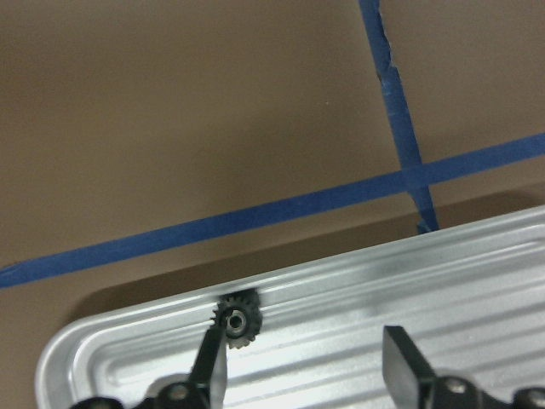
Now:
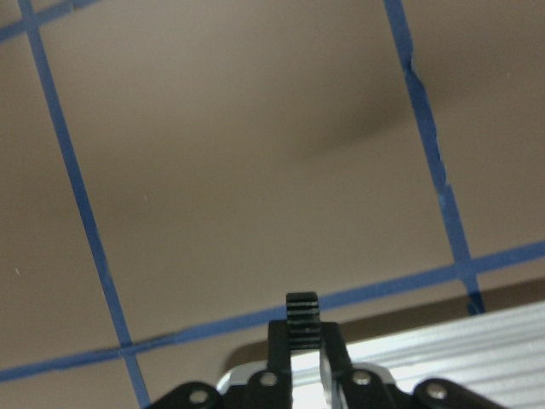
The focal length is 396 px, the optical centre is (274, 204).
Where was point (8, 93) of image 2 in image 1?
out of view
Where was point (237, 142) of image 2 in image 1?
out of view
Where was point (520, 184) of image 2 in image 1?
[480, 70]
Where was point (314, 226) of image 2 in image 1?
[217, 117]
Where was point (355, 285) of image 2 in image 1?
[270, 200]
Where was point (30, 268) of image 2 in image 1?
out of view
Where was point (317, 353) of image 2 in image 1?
[212, 300]
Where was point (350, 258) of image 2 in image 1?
[265, 162]
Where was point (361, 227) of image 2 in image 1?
[281, 119]
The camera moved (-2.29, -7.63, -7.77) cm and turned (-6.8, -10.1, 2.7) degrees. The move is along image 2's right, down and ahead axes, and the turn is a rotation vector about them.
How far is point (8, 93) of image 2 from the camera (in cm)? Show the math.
Match in image 1: out of view, so can't triangulate
Depth: about 29.4 cm
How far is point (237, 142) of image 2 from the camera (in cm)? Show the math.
Match in image 1: out of view, so can't triangulate
Depth: about 26.5 cm
